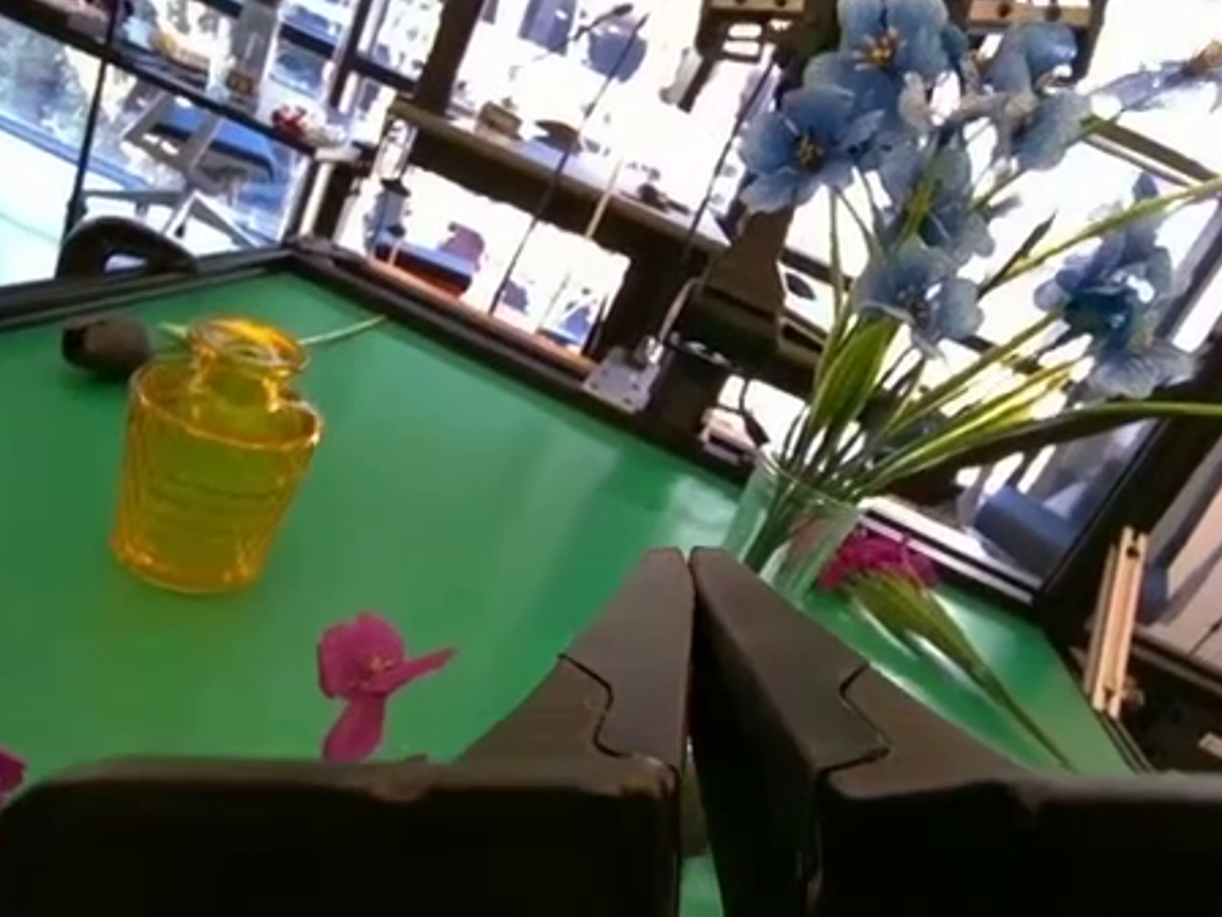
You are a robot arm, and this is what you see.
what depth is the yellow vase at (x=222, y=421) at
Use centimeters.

Close to 33.3 centimeters.

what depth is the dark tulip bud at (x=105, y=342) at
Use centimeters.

Close to 46.5 centimeters.

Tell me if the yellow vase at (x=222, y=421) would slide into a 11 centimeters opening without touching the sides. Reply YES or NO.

YES

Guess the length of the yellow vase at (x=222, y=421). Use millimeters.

I'd say 111 millimeters.

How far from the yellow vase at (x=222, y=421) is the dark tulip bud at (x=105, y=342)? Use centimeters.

Looks like 18.2 centimeters.

